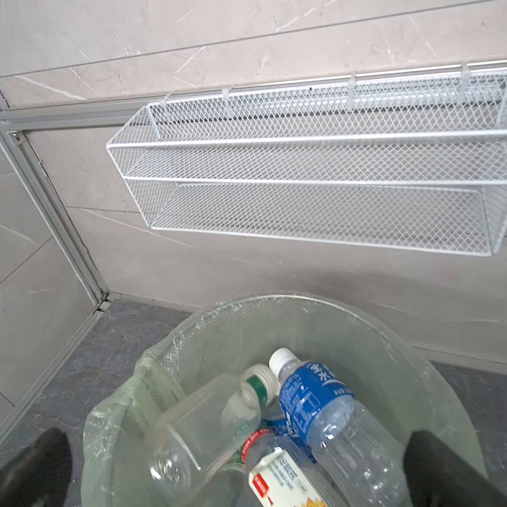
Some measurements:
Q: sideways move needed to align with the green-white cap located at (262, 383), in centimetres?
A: 2.8 centimetres to the right
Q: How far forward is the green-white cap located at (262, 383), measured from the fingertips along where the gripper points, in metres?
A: 0.208 metres
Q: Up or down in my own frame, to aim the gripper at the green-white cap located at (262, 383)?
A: down
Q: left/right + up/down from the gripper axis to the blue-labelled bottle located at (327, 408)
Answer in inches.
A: 3.3 inches to the right, then 6.8 inches down
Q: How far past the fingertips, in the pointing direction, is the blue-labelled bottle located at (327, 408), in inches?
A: 6.0 inches
